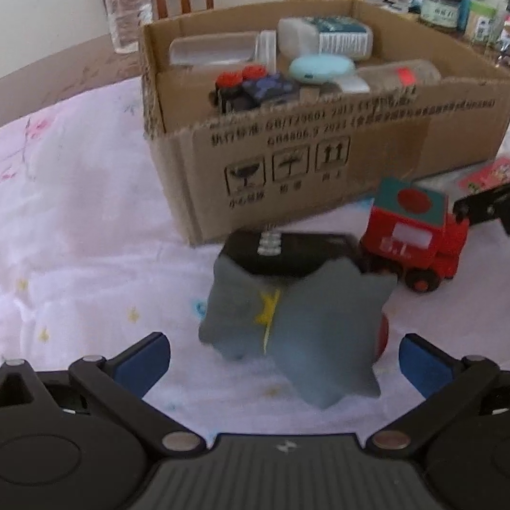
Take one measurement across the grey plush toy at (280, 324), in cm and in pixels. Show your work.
Real size ≈ 6.6 cm
Opposite edges: (206, 313), (378, 340)
Size in the image = √((378 − 206)² + (340 − 313)²) = 174 px
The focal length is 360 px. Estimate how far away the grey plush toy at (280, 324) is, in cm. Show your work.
Distance from the camera = focal length × real size / size in the image = 360 × 6.6 / 174 = 13.7 cm
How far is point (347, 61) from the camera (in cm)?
28.1
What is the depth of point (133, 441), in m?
0.058
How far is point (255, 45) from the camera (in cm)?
24.9
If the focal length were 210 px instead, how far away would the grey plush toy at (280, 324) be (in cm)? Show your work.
Distance from the camera = focal length × real size / size in the image = 210 × 6.6 / 174 = 8.0 cm
